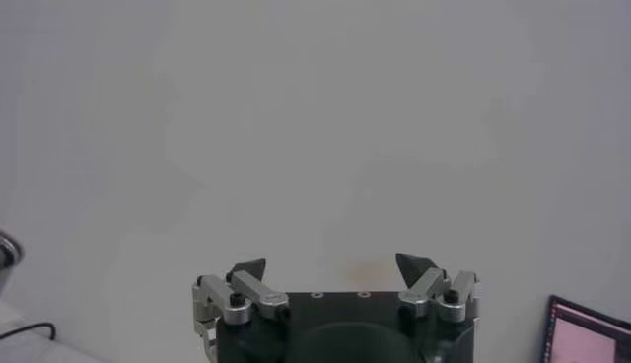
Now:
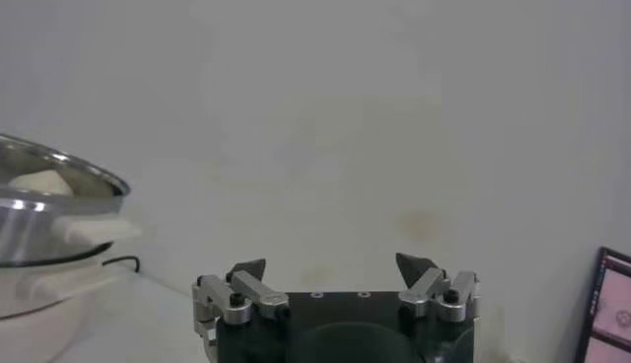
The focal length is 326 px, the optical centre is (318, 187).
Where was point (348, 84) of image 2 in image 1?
[290, 130]
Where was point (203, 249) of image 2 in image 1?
[132, 310]
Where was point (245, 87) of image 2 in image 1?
[181, 132]
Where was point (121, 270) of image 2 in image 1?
[33, 338]
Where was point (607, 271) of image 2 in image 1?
[558, 320]
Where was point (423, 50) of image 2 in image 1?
[366, 97]
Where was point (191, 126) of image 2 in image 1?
[122, 174]
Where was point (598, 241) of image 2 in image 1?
[547, 288]
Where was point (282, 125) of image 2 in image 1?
[221, 173]
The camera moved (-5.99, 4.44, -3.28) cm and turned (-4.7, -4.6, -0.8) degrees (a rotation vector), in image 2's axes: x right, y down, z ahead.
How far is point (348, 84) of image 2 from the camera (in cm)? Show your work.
Match in image 1: (290, 130)
Lens distortion: small
Corrected for the turn = (290, 130) rotated by (4.7, 4.6, 0.8) degrees = (317, 102)
Parallax in x = 317 - 348 = -31 px
Pixels from centre = 317 - 318 = -1 px
Depth = (focal length * move right - pixels from centre * move ahead) / parallax = (326 * (-5.99) - (-1) * (-3.28)) / (-31) = (-1952.74 - 3.28) / (-31) = -1956.02 / (-31) = 63.1 cm
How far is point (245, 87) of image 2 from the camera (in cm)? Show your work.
Match in image 1: (181, 132)
Lens distortion: small
Corrected for the turn = (181, 132) rotated by (4.7, 4.6, 0.8) degrees = (210, 104)
Parallax in x = 210 - 245 = -35 px
Pixels from centre = 210 - 318 = -108 px
Depth = (focal length * move right - pixels from centre * move ahead) / parallax = (326 * (-5.99) - (-108) * (-3.28)) / (-35) = (-1952.74 - 354.24) / (-35) = -2306.98 / (-35) = 65.9 cm
